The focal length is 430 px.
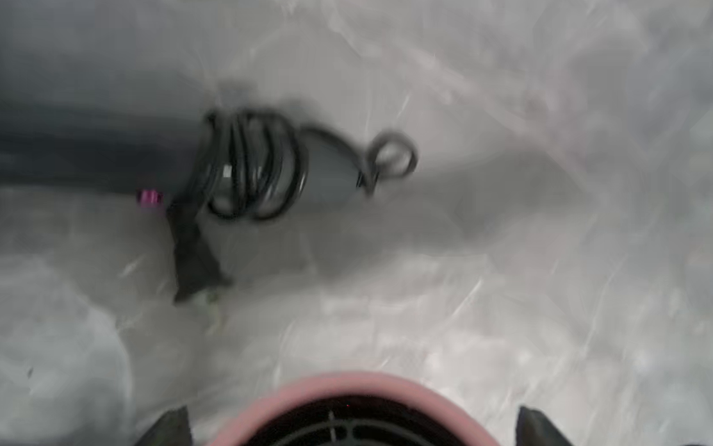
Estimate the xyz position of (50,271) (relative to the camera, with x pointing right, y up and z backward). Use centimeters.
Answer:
(-12.9, -1.8, -18.4)

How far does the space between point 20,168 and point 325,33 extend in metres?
0.171

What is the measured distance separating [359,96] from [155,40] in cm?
11.5

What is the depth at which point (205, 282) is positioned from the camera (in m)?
0.195

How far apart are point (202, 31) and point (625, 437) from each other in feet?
1.282

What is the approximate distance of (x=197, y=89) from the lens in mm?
219

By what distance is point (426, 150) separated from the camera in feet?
0.922

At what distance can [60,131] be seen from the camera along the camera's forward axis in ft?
0.511

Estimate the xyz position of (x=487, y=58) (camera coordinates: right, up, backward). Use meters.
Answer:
(0.100, 0.118, -0.319)

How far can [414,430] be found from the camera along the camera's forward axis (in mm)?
80

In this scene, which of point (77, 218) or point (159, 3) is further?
point (159, 3)

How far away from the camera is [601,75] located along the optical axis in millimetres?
382

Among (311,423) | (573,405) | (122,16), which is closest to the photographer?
(311,423)

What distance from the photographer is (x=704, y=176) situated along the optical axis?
439mm

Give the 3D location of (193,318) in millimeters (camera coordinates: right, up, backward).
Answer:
(-77, -41, -207)

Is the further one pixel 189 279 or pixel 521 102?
pixel 521 102

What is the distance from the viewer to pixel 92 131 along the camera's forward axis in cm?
16.0

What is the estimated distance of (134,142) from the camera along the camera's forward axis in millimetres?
166

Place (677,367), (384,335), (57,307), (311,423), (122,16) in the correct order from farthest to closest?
(677,367) → (384,335) → (122,16) → (57,307) → (311,423)

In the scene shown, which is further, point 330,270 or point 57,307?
point 330,270

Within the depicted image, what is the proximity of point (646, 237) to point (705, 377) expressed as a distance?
5.07 inches

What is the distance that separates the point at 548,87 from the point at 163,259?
1.020ft

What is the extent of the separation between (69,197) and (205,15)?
0.110 metres
